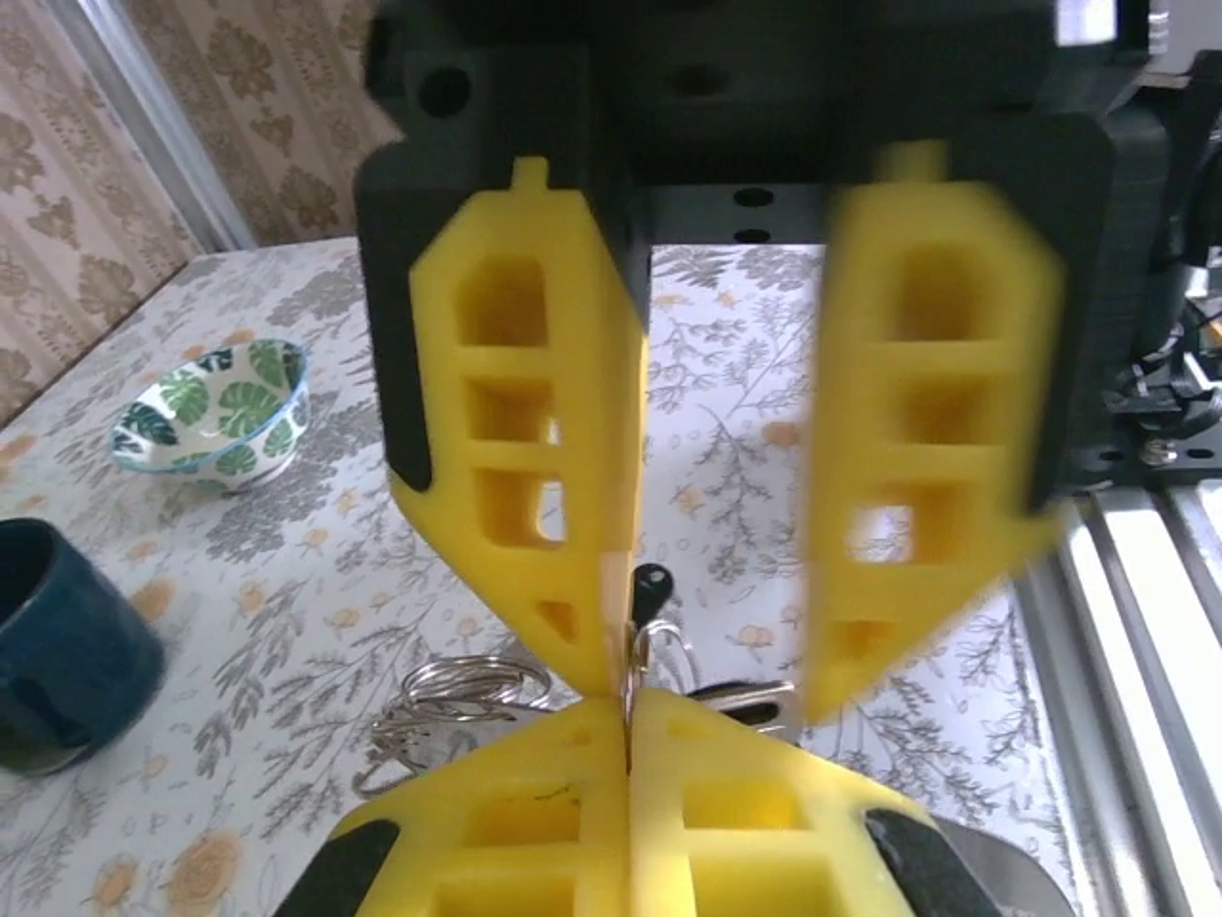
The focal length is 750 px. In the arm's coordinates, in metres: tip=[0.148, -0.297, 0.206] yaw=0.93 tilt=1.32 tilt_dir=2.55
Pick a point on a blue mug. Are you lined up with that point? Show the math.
Blue mug: at (83, 660)
Going straight down, the gripper lands at: (631, 732)
Gap right in the image ≈ -0.270 m
Gap up in the image ≈ 0.138 m
Image right, in the arm's axes = (cos(yaw), sin(yaw)) = (cos(0.93), sin(0.93)) = (0.598, 0.802)
Image up, in the arm's axes = (-sin(yaw), cos(yaw)) = (-0.802, 0.598)
Move = gap right · image right + gap up · image up = -0.270 · (0.598, 0.802) + 0.138 · (-0.802, 0.598) = (-0.272, -0.134) m
Target = tip + move = (0.148, -0.297) + (-0.272, -0.134) = (-0.124, -0.431) m
Distance to move = √((-0.272)² + (-0.134)²) = 0.303 m
Lined up (within 0.02 m)? 0.303 ≥ 0.02, so no
